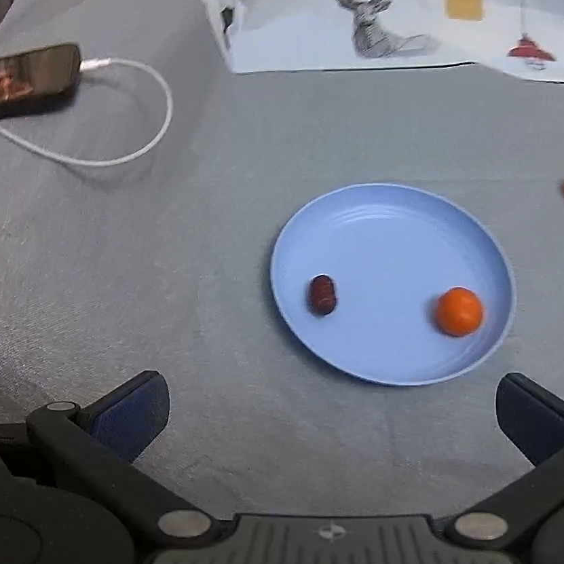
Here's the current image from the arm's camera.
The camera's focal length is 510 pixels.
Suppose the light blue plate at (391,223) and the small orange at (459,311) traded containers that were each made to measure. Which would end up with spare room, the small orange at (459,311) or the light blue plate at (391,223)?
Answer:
the small orange
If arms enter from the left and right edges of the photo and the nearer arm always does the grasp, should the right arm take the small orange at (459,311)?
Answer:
yes
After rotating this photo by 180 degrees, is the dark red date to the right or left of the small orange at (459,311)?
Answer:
right
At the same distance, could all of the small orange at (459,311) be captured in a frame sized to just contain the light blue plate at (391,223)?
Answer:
yes
